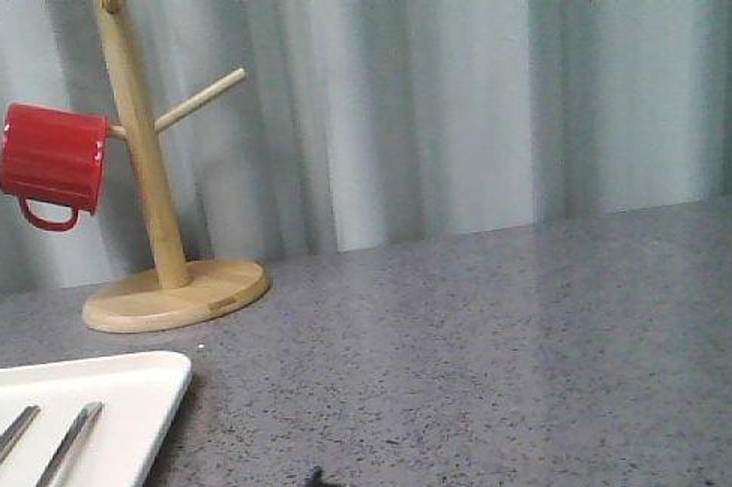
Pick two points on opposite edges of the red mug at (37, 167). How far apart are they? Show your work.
Real span ≈ 6.6 cm
Opposite edges: (1, 162), (100, 176)
Span in pixels = √((100 − 1)² + (176 − 162)²) = 100 px
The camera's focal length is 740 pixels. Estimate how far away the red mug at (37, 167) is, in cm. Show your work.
Distance from the camera = focal length × real span ÷ span in pixels = 740 × 6.6 ÷ 100 = 48.8 cm
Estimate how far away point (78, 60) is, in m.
0.612
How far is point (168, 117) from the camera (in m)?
0.549
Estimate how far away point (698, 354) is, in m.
0.376
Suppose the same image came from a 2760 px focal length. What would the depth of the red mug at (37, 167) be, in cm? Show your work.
Distance from the camera = focal length × real span ÷ span in pixels = 2760 × 6.6 ÷ 100 = 182.2 cm
